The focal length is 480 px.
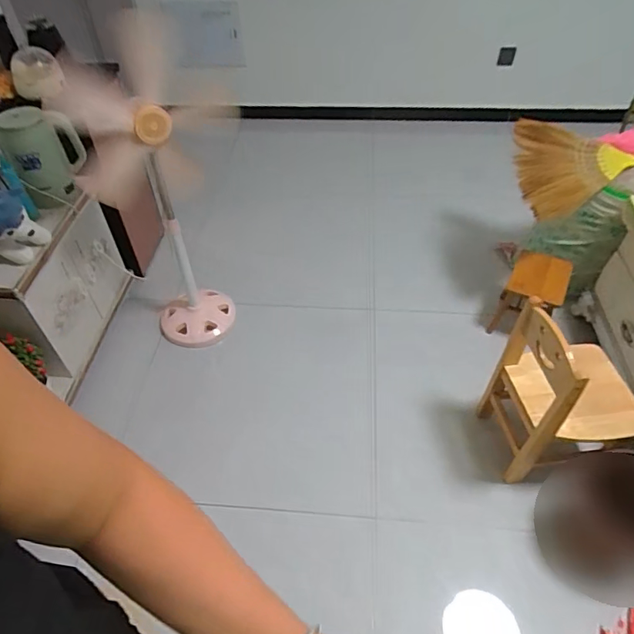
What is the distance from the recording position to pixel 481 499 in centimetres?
140.7

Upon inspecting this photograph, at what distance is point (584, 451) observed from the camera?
131.6 centimetres

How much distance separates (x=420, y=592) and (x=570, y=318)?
1143 millimetres

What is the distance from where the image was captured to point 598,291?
169.5cm

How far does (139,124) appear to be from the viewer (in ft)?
3.77

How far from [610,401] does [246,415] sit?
1.20 meters

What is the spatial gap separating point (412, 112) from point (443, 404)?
1.73 meters

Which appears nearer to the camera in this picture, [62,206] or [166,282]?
[62,206]

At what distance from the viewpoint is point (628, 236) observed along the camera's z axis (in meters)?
1.59

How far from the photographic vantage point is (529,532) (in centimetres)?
129.3

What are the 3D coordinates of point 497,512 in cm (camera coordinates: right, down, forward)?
(50.5, 55.0, 136.4)

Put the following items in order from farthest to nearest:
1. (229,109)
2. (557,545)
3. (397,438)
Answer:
(229,109) → (397,438) → (557,545)

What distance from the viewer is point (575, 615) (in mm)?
1131

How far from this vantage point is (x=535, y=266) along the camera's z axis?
1.73 m

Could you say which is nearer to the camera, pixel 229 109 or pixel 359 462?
pixel 359 462

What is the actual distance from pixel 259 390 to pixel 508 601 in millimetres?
1044

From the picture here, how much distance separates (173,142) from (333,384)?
0.99m

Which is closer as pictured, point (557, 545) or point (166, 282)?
point (557, 545)

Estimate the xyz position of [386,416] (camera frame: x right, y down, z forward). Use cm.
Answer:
(24.0, 34.7, 168.2)

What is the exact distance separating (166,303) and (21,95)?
2.602 ft

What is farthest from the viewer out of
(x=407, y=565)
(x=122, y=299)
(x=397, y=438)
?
(x=122, y=299)

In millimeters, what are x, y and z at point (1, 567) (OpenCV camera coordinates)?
(-181, 143, 269)

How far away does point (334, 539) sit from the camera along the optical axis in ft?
4.38
